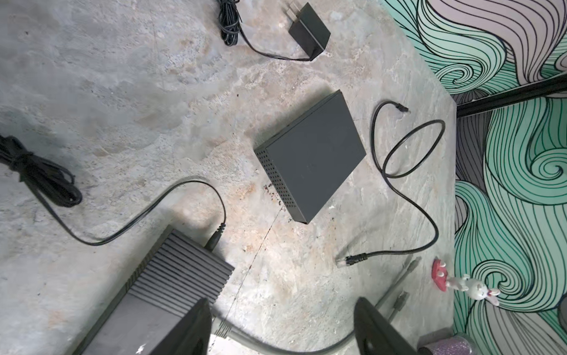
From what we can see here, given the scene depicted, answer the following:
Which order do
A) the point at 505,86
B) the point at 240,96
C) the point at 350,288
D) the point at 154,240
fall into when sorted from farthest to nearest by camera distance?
the point at 505,86, the point at 350,288, the point at 240,96, the point at 154,240

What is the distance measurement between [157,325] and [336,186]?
235 millimetres

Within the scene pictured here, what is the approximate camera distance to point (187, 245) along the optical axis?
17.0 cm

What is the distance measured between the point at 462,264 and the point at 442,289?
199mm

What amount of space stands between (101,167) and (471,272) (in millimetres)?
876

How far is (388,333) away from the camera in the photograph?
0.07 metres

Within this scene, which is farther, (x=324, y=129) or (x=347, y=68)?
(x=347, y=68)

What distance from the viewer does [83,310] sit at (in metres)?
0.15

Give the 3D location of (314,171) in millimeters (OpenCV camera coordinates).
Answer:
(39, -6, 266)

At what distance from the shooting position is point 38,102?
0.15 metres

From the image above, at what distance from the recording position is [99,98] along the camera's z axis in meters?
0.17

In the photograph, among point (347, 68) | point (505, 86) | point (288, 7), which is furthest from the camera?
point (505, 86)

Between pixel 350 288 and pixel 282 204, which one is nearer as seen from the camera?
pixel 282 204

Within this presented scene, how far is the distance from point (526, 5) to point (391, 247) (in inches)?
21.24

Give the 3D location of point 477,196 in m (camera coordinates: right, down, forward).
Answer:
(0.600, 0.056, 0.650)

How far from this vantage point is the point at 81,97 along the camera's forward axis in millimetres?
162

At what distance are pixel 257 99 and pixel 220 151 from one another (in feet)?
0.25

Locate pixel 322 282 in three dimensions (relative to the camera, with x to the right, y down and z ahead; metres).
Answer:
(0.055, 0.138, 0.291)

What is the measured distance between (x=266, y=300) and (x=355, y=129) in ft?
0.83

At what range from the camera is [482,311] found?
57.6 cm

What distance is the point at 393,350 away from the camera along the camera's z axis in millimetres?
62

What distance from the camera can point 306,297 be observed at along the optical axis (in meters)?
0.27
